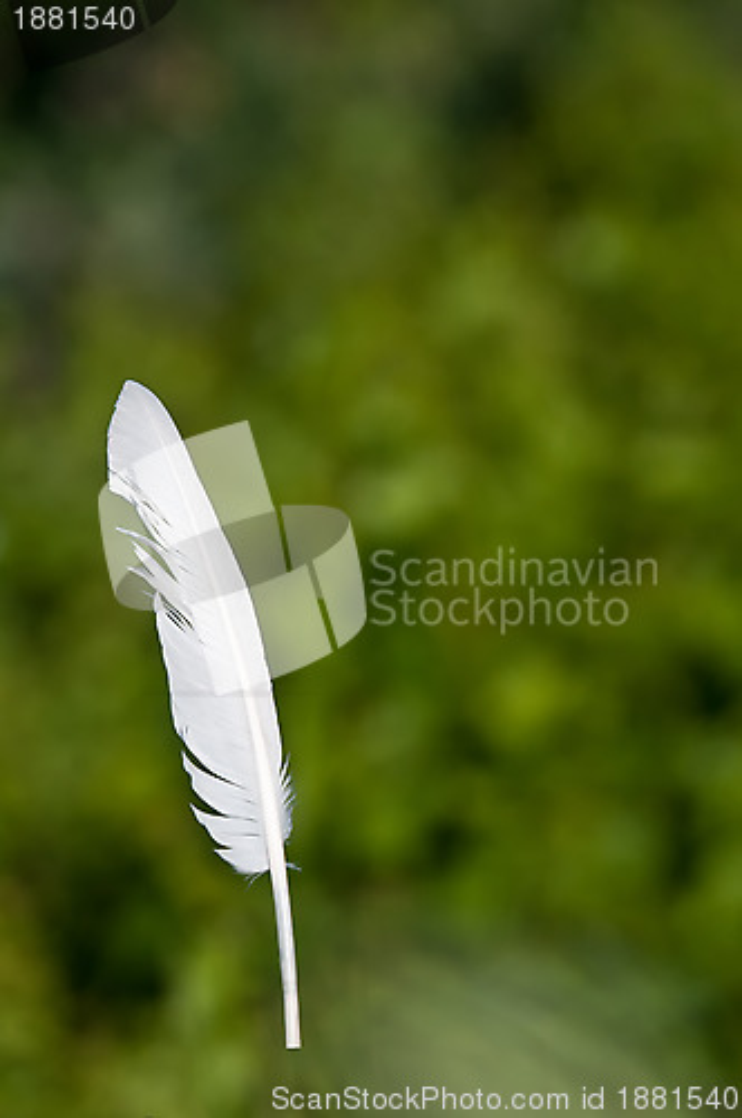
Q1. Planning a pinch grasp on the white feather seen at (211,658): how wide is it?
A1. 2.1 centimeters

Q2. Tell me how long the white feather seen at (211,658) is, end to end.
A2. 14.8 centimeters

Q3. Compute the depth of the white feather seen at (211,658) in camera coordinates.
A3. 34.9 centimeters

